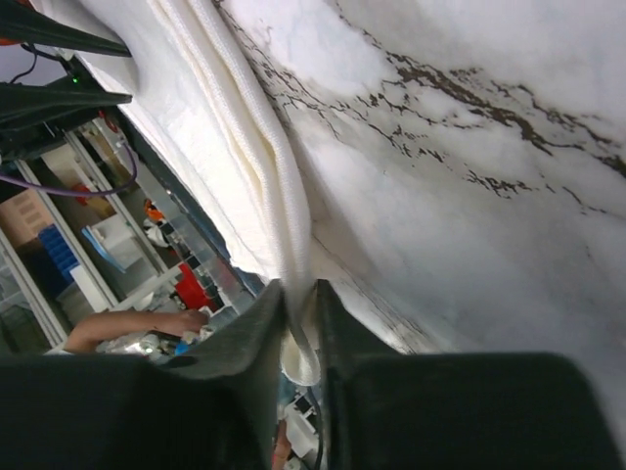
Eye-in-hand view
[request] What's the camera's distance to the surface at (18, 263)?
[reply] 85.5 in
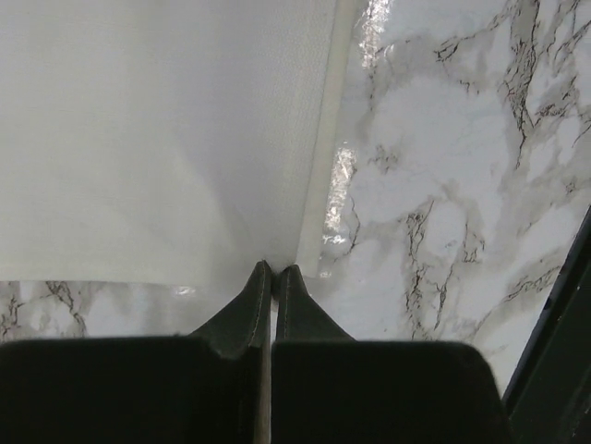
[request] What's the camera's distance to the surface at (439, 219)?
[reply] 8.4 in
